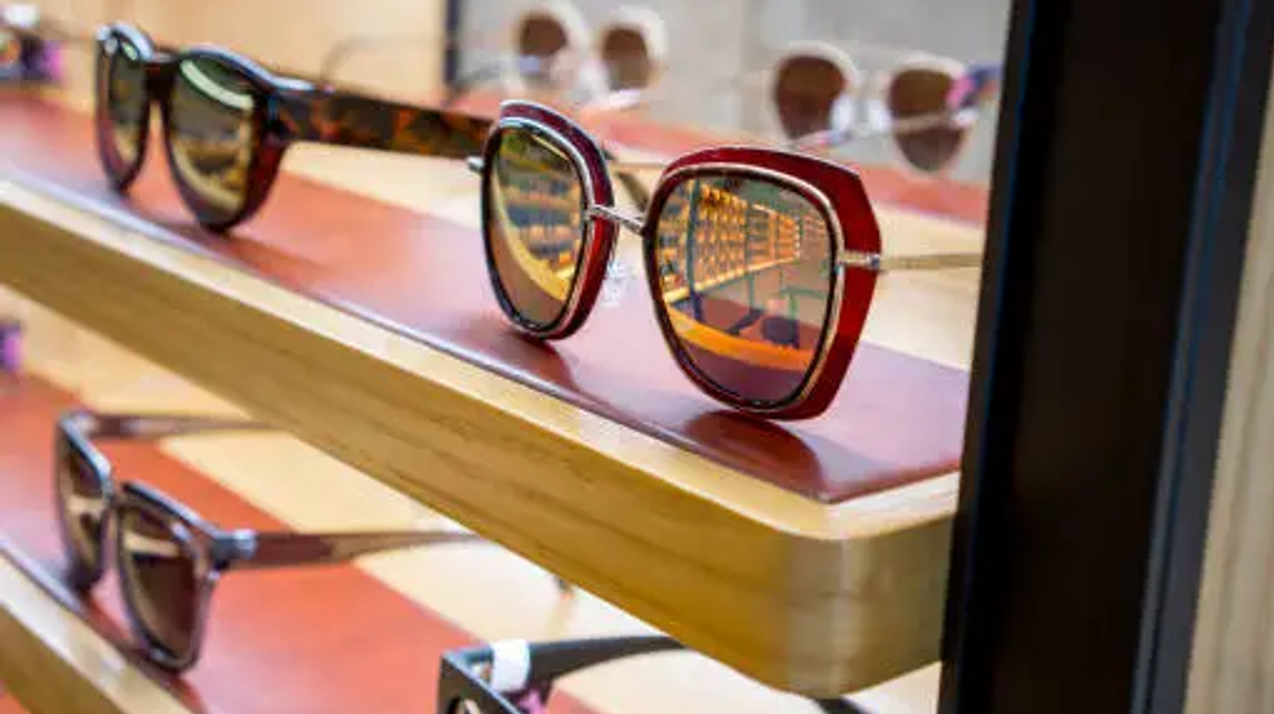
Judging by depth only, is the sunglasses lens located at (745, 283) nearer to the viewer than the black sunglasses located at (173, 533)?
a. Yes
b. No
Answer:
a
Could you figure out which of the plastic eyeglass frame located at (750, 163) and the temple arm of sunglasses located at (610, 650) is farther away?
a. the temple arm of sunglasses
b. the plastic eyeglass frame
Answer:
a
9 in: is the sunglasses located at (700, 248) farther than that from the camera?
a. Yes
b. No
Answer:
a
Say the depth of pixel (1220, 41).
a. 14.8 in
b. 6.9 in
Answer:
a
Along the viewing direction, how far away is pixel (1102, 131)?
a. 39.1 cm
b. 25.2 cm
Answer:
a
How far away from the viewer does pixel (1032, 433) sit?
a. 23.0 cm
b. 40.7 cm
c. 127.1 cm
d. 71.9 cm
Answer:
b
